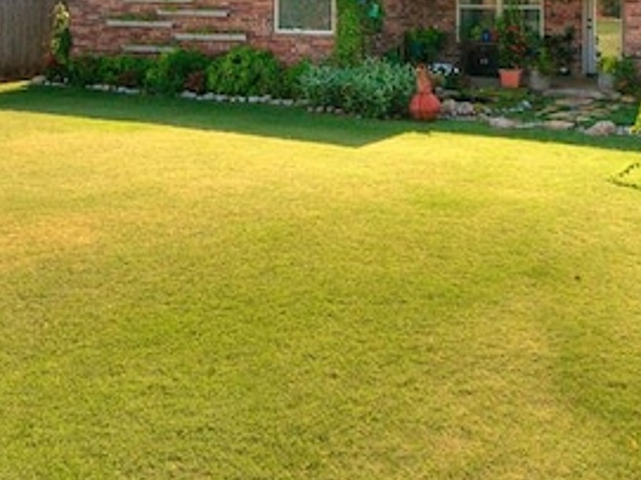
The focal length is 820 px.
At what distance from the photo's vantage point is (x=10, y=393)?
3.86 m

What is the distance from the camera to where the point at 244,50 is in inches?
590

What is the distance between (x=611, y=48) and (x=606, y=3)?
1.01 m

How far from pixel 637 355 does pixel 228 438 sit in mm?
2109

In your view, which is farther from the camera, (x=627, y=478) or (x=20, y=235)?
(x=20, y=235)

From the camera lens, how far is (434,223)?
644 centimetres

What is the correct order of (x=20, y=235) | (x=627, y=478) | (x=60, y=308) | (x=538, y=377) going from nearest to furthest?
(x=627, y=478), (x=538, y=377), (x=60, y=308), (x=20, y=235)

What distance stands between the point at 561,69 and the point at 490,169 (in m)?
8.21

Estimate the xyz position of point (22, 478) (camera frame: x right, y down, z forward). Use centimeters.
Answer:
(-110, 86, 327)

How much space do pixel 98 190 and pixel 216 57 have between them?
8686 millimetres

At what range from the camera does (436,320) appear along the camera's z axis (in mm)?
4617

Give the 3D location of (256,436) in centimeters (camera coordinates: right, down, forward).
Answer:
(-26, 78, 354)

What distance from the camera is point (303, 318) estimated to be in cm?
462

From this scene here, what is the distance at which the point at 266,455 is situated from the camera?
341 centimetres

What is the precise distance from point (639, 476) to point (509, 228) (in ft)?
10.7

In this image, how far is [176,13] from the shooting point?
16.0 metres

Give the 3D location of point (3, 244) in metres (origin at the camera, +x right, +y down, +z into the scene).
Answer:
(-2.18, 0.00, 5.84)

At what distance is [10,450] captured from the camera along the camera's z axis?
11.3 ft

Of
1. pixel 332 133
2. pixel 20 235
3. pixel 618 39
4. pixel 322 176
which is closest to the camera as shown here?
pixel 20 235

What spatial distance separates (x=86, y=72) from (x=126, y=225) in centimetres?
1145

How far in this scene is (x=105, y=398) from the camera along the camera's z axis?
382 centimetres

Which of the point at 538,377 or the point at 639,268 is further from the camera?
the point at 639,268

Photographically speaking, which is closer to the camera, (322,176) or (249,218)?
(249,218)
